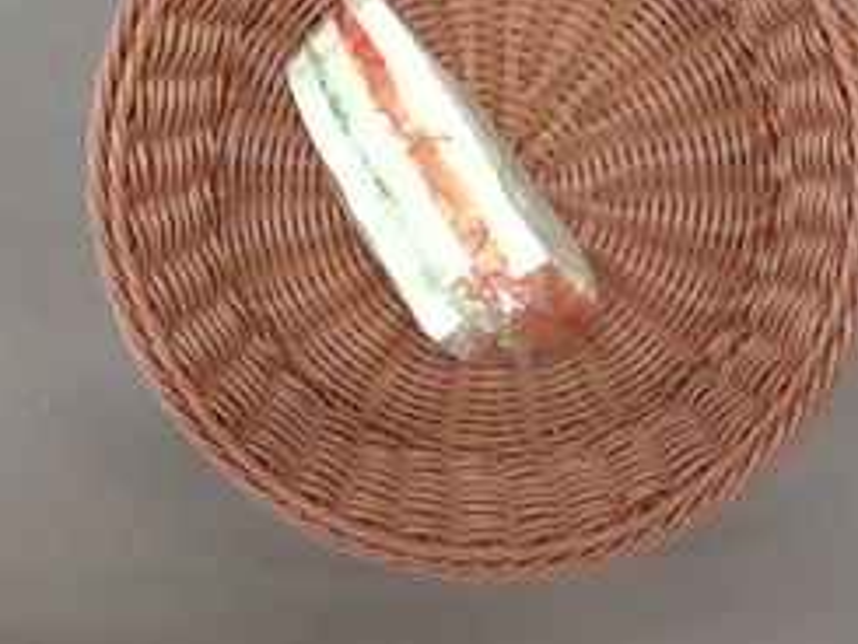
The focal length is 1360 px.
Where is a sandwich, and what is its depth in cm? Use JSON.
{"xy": [436, 173], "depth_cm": 44.5}
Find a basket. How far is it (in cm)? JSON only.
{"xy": [218, 362], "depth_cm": 53.2}
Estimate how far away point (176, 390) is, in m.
0.520
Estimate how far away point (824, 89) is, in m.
0.486
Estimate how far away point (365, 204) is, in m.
0.456
